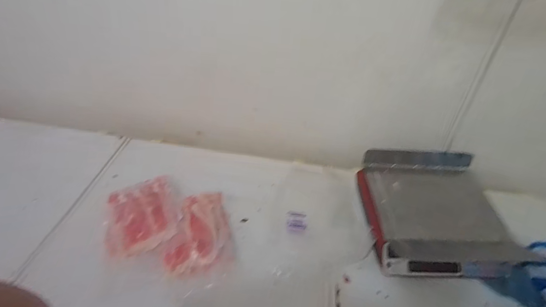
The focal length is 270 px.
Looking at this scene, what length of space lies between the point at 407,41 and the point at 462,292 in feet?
2.25

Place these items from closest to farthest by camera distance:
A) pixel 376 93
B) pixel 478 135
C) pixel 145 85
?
pixel 376 93 < pixel 478 135 < pixel 145 85

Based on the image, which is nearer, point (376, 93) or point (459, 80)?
point (459, 80)

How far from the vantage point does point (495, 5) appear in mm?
608

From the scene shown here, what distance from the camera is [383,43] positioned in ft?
2.56

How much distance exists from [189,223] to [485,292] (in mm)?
781

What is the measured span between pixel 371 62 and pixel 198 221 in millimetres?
691

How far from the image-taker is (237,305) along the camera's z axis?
0.64m

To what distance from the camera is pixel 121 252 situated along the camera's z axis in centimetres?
67.1

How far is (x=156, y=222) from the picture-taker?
28.03 inches

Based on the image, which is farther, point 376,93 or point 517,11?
point 376,93

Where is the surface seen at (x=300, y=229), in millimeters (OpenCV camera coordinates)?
(83, 225, 796)

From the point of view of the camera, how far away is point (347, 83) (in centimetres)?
87.5

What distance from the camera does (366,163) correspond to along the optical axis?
0.84 meters

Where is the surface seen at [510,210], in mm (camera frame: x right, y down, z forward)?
(864, 206, 970)

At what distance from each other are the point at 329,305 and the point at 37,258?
75.3cm

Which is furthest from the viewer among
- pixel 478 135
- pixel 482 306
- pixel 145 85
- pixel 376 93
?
pixel 145 85

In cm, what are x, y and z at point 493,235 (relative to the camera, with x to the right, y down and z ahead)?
(57.8, 21.6, 70.1)

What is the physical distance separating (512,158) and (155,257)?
3.948 feet

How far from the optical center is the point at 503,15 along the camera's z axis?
612 mm

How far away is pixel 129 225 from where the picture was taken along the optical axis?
27.23 inches

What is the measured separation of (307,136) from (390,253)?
0.46 m

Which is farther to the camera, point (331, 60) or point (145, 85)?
point (145, 85)
